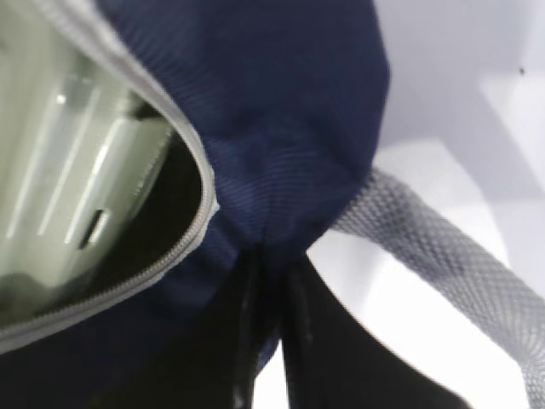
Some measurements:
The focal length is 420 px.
What's the depth to the spot at pixel (171, 381)? Use centimetres. Answer: 6.2
Need depth of the spot at pixel (312, 278) from the camera. Use centimetres. Answer: 9.8
Please report the distance between the lens and the spot at pixel (457, 186). Use centimetres. Answer: 13.2
Depth reading at the spot at pixel (532, 71)? Use centimetres. Answer: 11.5
I need the actual distance from the spot at pixel (171, 381) to the spot at pixel (532, 71), not the on-screen one. Use centimetres. Answer: 11.7
